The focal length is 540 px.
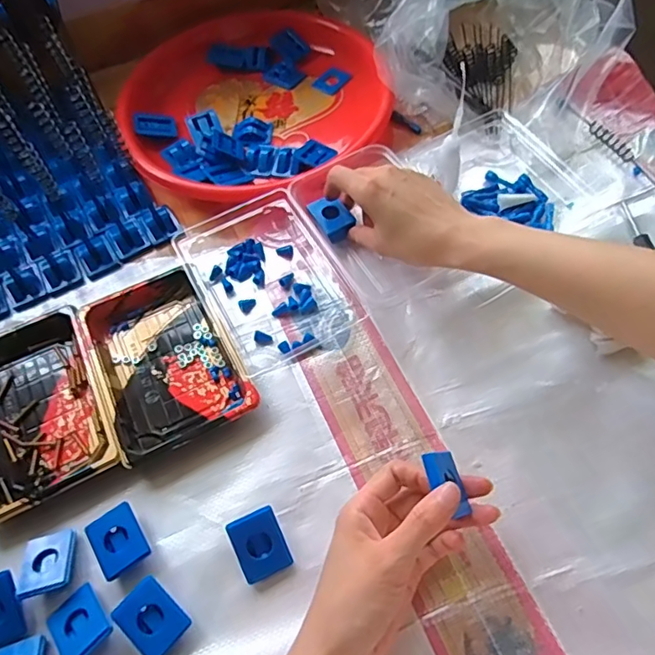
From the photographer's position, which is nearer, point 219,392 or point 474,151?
point 219,392

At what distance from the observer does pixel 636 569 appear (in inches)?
14.18

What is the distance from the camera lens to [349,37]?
62.7cm

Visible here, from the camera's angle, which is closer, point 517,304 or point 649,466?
point 649,466

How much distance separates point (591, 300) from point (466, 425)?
13.0 centimetres

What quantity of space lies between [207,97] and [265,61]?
8.7 centimetres

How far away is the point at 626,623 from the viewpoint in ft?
1.131

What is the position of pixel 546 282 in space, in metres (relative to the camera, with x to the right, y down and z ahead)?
(0.157, -0.032, 0.385)

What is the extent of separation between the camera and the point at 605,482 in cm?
39.0

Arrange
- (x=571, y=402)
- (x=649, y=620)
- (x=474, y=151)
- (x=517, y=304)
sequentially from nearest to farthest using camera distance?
(x=649, y=620) → (x=571, y=402) → (x=517, y=304) → (x=474, y=151)

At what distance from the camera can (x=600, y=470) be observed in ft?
1.295

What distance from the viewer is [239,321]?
48.2cm

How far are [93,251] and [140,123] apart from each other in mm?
170

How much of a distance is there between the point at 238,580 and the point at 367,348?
8.04 inches

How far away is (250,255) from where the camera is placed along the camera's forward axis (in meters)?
0.515

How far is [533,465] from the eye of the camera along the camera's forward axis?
1.311 ft

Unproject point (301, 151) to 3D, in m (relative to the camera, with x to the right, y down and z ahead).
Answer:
(-0.027, -0.186, 0.564)

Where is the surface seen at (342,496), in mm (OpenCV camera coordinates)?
(12, 126, 400)

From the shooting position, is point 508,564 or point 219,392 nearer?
point 508,564

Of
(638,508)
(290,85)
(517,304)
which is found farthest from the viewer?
(290,85)

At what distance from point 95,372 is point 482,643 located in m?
0.351

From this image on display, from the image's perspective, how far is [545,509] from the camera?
38.4cm

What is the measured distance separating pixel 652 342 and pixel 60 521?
1.446ft
